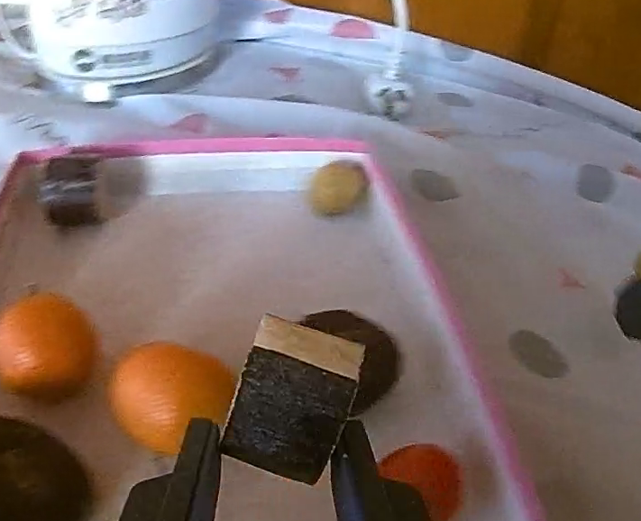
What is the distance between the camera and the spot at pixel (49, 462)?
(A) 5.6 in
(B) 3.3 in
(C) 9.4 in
(A) 5.6 in
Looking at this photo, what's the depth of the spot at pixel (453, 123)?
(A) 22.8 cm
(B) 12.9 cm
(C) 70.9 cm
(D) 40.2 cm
(D) 40.2 cm
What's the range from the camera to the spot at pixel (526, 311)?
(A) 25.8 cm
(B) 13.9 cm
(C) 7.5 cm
(A) 25.8 cm
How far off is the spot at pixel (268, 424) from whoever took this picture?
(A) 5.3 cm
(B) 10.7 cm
(B) 10.7 cm
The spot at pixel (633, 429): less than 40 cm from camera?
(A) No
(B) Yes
(B) Yes
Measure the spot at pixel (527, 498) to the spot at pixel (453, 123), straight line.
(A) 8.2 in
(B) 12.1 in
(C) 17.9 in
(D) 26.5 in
(B) 12.1 in
